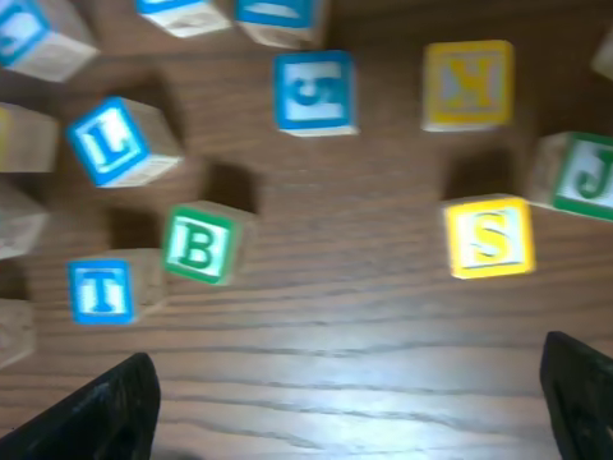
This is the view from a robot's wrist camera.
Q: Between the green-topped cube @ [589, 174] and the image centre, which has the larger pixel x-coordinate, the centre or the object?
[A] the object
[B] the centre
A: A
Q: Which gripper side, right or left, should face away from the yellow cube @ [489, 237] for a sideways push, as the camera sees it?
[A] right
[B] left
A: B
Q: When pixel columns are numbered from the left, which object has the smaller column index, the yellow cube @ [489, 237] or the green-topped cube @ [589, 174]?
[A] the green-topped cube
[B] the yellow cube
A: B
